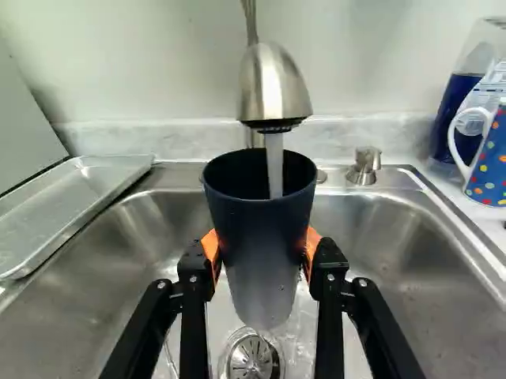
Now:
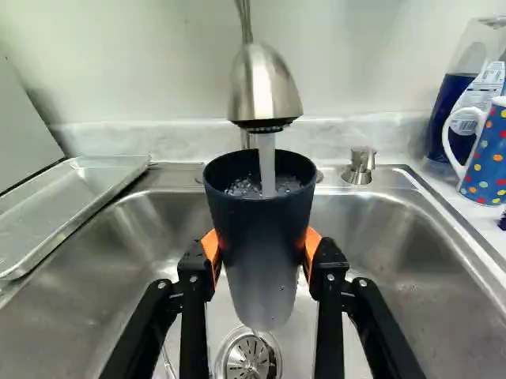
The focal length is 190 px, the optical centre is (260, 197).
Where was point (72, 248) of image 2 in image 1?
[76, 247]
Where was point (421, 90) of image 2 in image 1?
[426, 90]
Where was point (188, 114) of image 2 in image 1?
[192, 114]
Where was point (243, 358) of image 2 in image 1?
[246, 358]
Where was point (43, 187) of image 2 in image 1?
[47, 186]
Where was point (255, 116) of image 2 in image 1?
[265, 116]
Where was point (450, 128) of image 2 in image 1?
[456, 128]
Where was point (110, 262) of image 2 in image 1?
[113, 261]
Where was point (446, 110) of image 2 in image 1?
[452, 111]
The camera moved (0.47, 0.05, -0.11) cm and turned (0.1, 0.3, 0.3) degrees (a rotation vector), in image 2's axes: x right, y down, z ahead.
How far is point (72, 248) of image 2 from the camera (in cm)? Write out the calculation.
Same point in image 1: (76, 247)
Lens distortion: small
Without the rotation = (76, 247) rotated by (-0.1, -0.3, -0.3) degrees = (74, 249)
Parallax in x = 74 − 72 = 2 px, too small to triangulate
Depth by eye ≈ 28.1 cm
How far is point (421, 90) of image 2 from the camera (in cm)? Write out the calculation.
Same point in image 1: (426, 90)
Lens distortion: small
Without the rotation = (426, 90) rotated by (-0.1, -0.3, -0.3) degrees = (424, 90)
Parallax in x = 424 − 421 = 3 px, too small to triangulate
Depth by eye ≈ 36.5 cm
